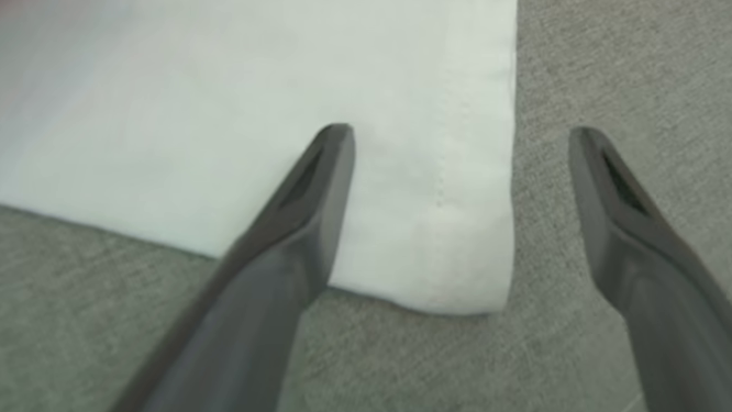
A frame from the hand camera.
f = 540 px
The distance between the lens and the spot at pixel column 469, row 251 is 11.3 cm.
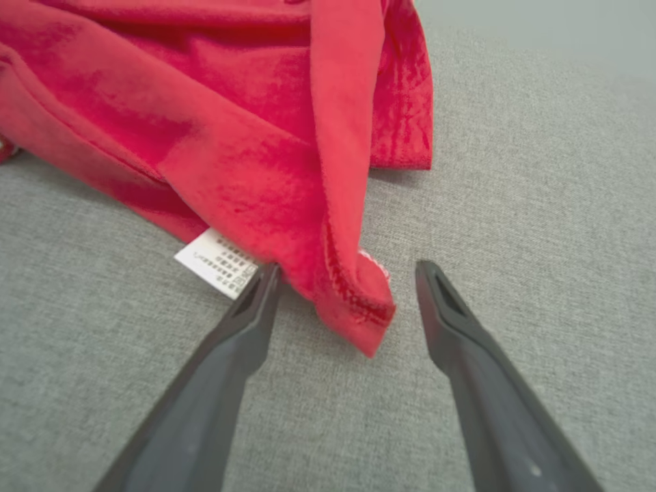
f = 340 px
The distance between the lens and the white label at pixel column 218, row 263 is 10.7 cm.
